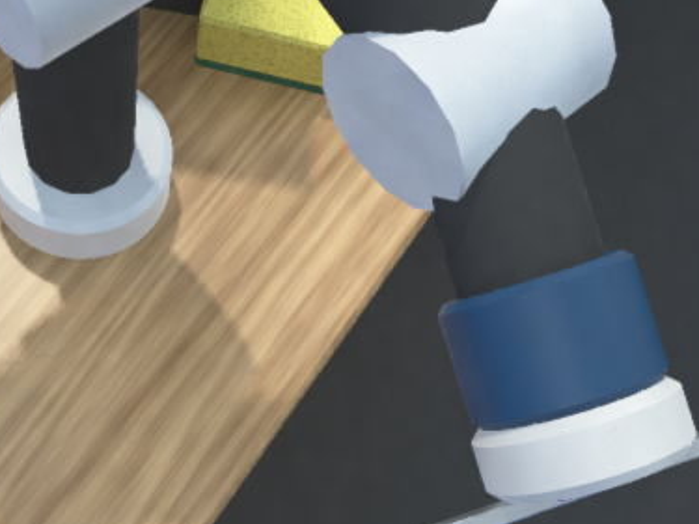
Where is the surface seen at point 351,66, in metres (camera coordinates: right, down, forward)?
(0.000, -0.061, 0.371)

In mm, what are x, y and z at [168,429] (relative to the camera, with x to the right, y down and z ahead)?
(-81, 75, 519)

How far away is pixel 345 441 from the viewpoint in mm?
1374

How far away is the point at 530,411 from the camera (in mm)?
357

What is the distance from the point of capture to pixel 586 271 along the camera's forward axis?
357 mm

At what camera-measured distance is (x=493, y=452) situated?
1.206ft

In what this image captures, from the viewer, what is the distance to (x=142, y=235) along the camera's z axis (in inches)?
21.62

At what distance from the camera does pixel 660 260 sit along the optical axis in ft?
5.102

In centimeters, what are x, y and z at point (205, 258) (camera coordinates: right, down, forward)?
(-6.8, -0.2, 55.6)

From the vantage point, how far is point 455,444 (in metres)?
1.398

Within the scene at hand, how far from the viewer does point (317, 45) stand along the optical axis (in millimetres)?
570

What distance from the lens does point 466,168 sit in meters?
0.357
